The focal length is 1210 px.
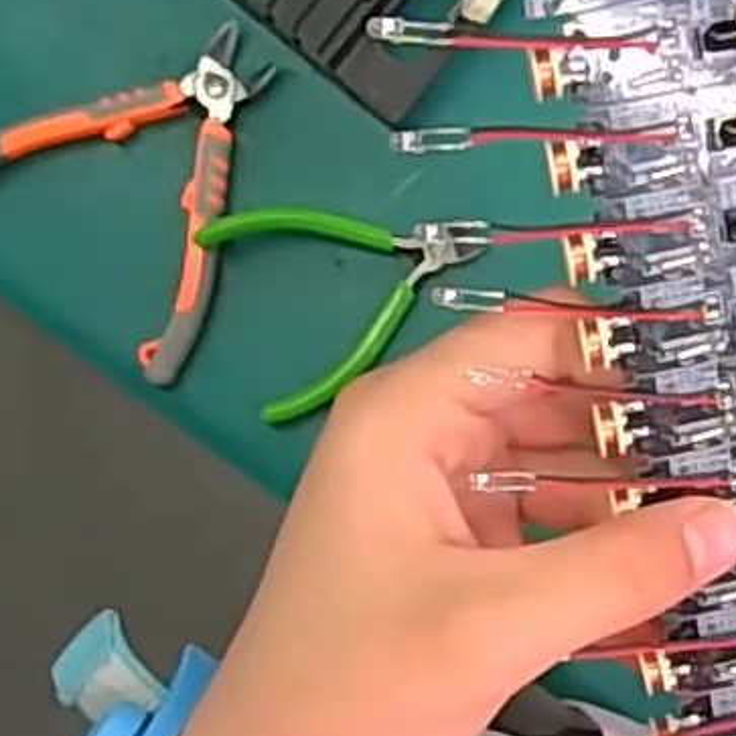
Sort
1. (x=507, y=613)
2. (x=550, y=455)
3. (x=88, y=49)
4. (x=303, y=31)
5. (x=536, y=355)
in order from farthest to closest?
1. (x=88, y=49)
2. (x=303, y=31)
3. (x=550, y=455)
4. (x=536, y=355)
5. (x=507, y=613)

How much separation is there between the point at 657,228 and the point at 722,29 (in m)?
0.034

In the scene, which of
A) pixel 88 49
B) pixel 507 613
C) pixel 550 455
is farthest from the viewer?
pixel 88 49

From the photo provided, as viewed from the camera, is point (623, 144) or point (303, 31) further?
point (303, 31)

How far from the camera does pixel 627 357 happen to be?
214 mm

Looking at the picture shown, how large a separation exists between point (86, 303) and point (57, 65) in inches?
4.75

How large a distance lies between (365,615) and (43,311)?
393 mm

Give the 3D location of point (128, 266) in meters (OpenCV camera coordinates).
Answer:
(-0.108, -0.045, 0.567)

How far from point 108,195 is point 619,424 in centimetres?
39.6

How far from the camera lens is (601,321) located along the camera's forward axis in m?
0.212

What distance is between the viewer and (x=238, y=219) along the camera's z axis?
1.757 ft

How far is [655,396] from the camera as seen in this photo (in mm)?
215

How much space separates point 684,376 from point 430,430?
0.153 feet

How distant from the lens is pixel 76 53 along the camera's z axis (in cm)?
59.4

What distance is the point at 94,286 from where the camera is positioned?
0.563 meters

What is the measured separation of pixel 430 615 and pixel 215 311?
14.27 inches

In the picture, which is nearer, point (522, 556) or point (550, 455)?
point (522, 556)

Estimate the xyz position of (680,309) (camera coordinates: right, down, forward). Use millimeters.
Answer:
(55, -10, 212)

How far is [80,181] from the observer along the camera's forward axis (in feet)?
1.866

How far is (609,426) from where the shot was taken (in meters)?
0.214

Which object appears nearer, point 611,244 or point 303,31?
point 611,244

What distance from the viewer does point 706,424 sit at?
21.6cm

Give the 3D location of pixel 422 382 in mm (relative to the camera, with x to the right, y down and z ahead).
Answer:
(10, 3, 218)
